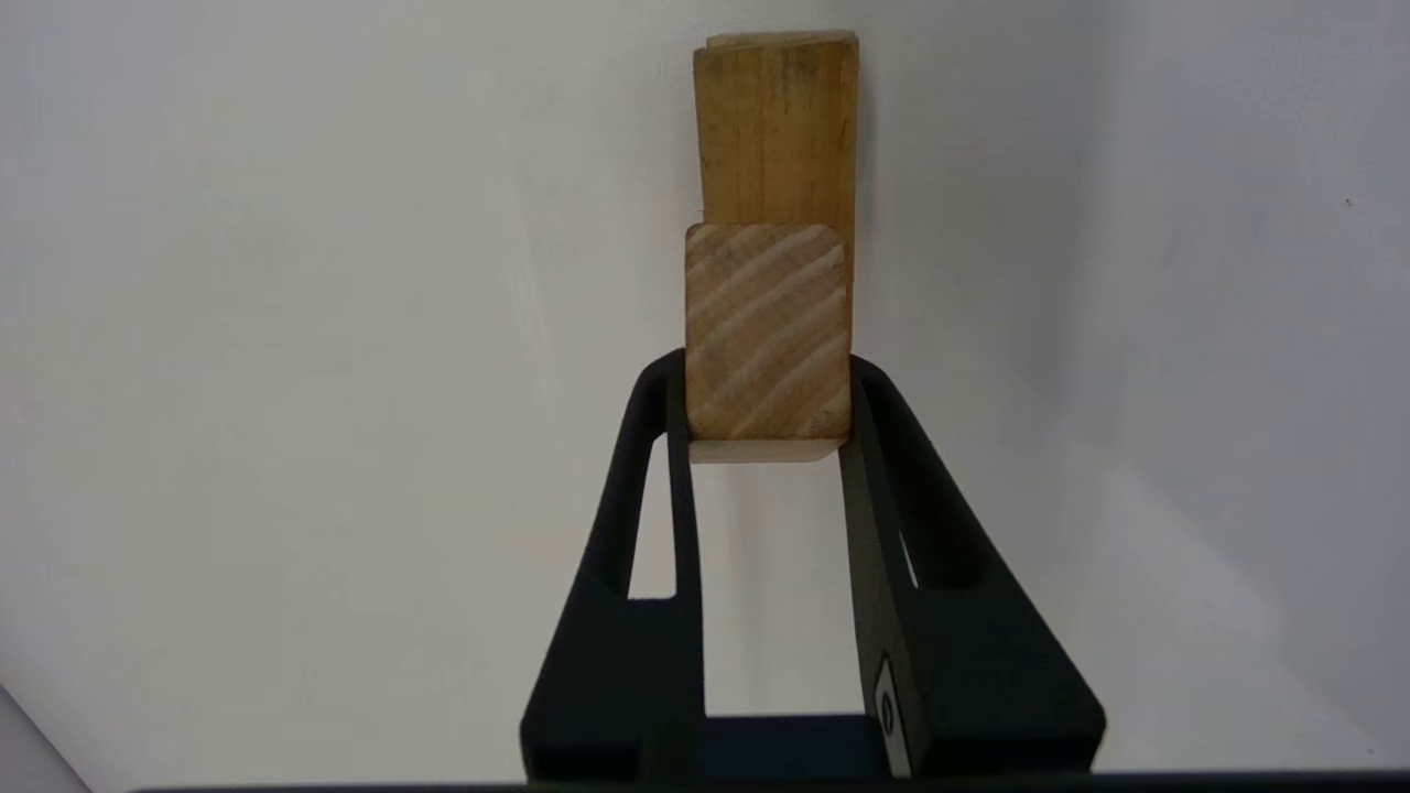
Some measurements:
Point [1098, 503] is zero centimetres above the table.
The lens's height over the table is eighteen centimetres.
